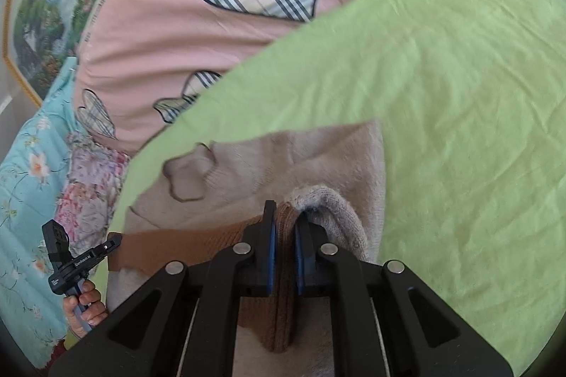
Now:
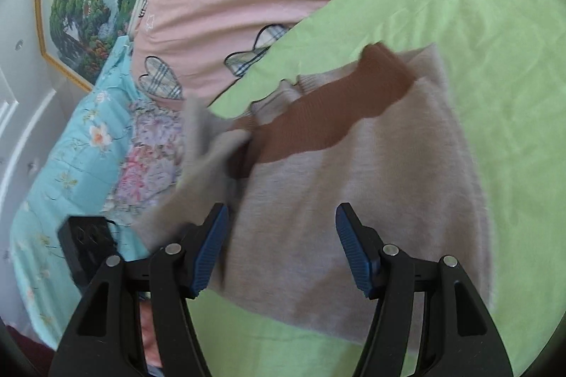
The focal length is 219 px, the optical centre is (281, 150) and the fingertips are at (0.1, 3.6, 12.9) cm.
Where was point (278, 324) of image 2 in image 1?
out of view
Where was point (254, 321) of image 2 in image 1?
out of view
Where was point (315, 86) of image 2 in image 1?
[226, 159]
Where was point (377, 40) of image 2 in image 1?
[306, 106]
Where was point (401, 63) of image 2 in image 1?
[323, 147]
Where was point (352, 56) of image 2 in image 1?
[273, 124]
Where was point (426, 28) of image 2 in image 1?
[369, 95]
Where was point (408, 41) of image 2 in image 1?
[344, 111]
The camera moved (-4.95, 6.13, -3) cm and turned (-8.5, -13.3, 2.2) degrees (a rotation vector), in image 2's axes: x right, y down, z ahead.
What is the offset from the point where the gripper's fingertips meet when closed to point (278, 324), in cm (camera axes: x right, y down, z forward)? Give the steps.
In image 1: out of view, so can't triangulate
Depth by eye ≈ 16.4 cm
Right of the camera ≈ -0.3 cm
Down from the camera ≈ 17.2 cm
Offset = (right, down, depth) - fingertips = (-0.3, 17.2, 16.4) - (0.1, 3.6, 12.9) = (-0.4, 13.6, 3.5) cm
Is that point where the fingertips would close? no
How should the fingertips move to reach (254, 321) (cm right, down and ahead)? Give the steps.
In image 1: out of view, so can't triangulate
Depth by eye ≈ 18.2 cm
Right of the camera ≈ -2.9 cm
Down from the camera ≈ 18.6 cm
Offset = (right, down, depth) - fingertips = (-2.9, 18.6, 18.2) - (0.1, 3.6, 12.9) = (-3.0, 15.0, 5.3) cm
Is that point where the fingertips would close? no
